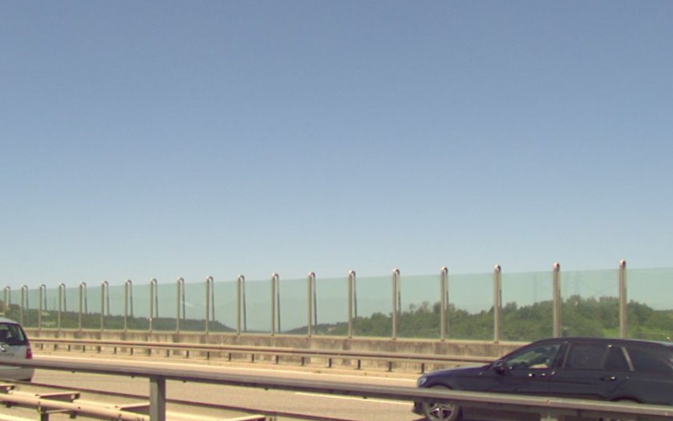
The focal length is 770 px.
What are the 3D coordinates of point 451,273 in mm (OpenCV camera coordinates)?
(3905, 2132, 26700)

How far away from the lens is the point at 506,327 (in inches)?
990

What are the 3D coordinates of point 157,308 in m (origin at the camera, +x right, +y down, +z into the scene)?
(-8.55, 4.52, 35.96)

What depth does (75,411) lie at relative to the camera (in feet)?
22.5

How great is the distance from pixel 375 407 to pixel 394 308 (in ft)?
41.5

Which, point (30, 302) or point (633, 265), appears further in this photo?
point (30, 302)

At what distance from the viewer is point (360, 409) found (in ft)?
47.9

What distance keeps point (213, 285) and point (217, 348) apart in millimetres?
3512

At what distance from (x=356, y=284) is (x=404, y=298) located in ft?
6.74

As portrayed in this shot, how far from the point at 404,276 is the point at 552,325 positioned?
5.69 metres

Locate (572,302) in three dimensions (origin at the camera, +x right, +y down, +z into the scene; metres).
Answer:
(7.26, 2.79, 24.18)

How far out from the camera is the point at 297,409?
14.0m

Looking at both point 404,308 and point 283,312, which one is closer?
point 404,308

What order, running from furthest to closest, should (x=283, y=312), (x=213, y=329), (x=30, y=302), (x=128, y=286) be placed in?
(x=30, y=302), (x=128, y=286), (x=213, y=329), (x=283, y=312)

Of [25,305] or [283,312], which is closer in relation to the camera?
[283,312]

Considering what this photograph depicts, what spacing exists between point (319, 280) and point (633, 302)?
11.9 metres

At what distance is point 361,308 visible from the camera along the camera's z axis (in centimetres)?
2900

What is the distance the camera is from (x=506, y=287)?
998 inches

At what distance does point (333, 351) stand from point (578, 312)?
9390 mm

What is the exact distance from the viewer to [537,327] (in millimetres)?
24771

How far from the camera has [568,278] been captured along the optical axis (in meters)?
24.3

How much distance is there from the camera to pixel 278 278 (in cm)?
3136

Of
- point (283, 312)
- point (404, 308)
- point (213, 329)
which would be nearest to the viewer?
point (404, 308)
